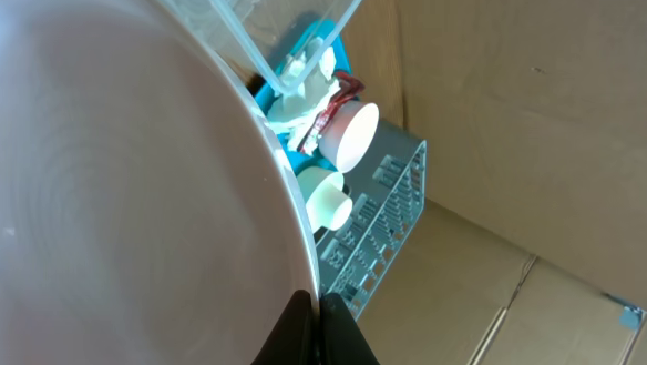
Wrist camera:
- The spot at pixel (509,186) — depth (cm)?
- 87.2 centimetres
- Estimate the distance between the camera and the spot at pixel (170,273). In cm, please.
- 11.6 centimetres
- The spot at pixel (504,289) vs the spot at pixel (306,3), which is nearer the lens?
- the spot at pixel (306,3)
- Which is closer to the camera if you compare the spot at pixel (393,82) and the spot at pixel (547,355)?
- the spot at pixel (393,82)
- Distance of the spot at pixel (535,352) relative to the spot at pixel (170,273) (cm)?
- 122.8 centimetres
